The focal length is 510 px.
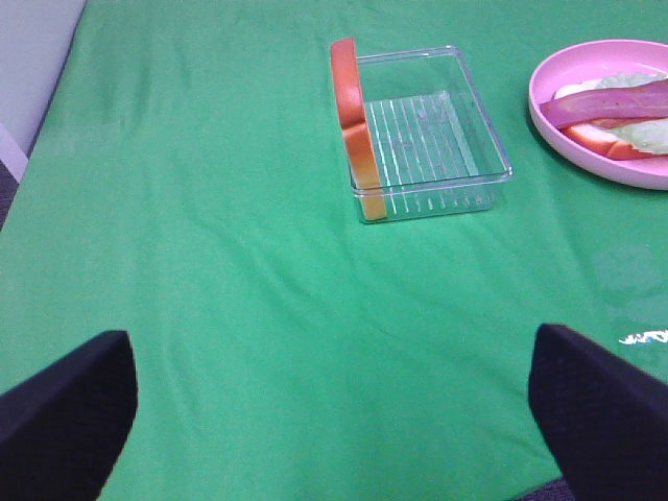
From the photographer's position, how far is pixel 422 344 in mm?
384

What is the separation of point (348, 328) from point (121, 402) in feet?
0.958

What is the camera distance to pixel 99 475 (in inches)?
4.07

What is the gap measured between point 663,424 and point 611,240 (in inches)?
15.70

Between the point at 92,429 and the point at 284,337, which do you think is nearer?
the point at 92,429

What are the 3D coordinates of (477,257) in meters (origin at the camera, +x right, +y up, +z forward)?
(0.121, -0.025, 0.430)

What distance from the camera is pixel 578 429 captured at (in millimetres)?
102

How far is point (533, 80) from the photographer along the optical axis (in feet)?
1.719

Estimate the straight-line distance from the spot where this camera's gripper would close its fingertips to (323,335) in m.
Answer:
0.278

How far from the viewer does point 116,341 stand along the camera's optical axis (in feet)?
0.361

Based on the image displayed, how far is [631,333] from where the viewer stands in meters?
0.379

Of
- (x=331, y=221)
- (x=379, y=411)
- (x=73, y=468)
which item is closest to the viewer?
(x=73, y=468)

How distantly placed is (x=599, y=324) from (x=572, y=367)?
0.323 m

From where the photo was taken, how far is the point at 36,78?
0.596m

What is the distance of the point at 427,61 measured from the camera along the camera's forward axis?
54.6cm

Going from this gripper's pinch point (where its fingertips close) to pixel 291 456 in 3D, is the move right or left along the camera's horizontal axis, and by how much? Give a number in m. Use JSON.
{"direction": "left", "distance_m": 0.026}

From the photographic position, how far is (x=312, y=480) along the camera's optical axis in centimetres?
33.1

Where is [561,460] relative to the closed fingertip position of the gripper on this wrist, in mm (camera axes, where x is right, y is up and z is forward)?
(48, -17, -12)

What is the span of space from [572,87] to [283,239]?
1.100 ft

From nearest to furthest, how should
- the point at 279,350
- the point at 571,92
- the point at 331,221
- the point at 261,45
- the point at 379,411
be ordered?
the point at 379,411 → the point at 279,350 → the point at 331,221 → the point at 571,92 → the point at 261,45

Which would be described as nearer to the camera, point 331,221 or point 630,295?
point 630,295

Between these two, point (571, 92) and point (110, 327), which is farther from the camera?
point (571, 92)

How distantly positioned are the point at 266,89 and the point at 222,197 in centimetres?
17.0

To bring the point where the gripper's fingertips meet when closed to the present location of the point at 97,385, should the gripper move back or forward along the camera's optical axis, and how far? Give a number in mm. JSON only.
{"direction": "back", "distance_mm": 19}

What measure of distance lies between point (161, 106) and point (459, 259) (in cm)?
37.6

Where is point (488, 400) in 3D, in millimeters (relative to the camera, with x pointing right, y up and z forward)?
(107, -118, 355)

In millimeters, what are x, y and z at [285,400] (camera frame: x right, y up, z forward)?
(-33, -122, 365)
